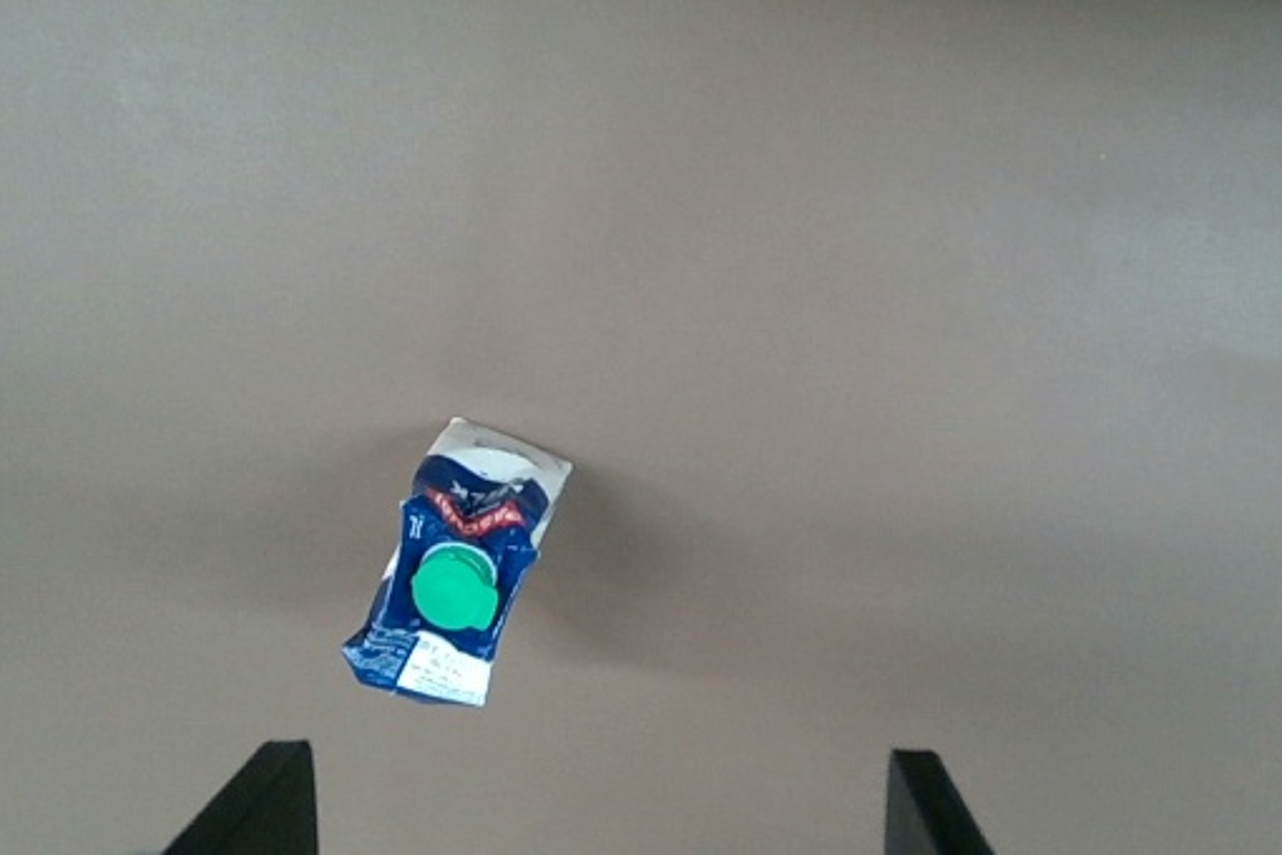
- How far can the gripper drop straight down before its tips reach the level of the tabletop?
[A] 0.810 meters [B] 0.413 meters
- B
